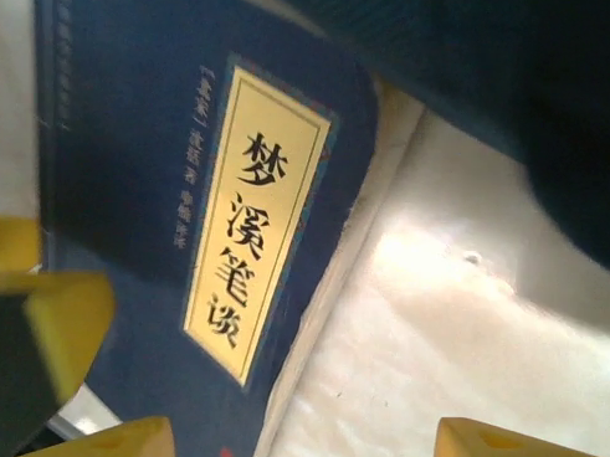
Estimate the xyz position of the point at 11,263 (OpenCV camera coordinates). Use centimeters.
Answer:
(-12.8, 1.5, 21.0)

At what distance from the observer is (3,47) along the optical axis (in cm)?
18.7

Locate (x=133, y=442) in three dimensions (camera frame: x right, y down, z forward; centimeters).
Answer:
(-2.8, 3.4, 7.6)

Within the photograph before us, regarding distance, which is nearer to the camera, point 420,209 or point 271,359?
point 420,209

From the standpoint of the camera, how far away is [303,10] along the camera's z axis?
0.350 feet

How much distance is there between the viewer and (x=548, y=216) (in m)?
0.103

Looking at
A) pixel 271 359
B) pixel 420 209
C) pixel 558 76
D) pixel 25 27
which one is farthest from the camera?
pixel 25 27

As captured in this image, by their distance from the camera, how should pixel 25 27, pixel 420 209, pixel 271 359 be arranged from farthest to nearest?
pixel 25 27, pixel 271 359, pixel 420 209

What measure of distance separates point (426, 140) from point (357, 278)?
1.70 inches

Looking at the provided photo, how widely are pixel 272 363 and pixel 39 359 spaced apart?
6.6cm

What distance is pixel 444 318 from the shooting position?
12.5 cm

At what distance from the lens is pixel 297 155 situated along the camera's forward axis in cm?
12.0

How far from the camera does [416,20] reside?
9.3 cm

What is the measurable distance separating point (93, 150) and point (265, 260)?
78mm

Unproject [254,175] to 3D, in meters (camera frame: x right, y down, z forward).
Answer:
(-0.013, -0.014, 0.129)

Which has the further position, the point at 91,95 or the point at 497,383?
the point at 91,95

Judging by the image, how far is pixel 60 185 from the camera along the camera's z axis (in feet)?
0.620

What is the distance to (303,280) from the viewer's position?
0.131 m

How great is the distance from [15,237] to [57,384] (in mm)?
102

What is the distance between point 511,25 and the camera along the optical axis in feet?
0.283

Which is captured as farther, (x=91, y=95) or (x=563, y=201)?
(x=91, y=95)
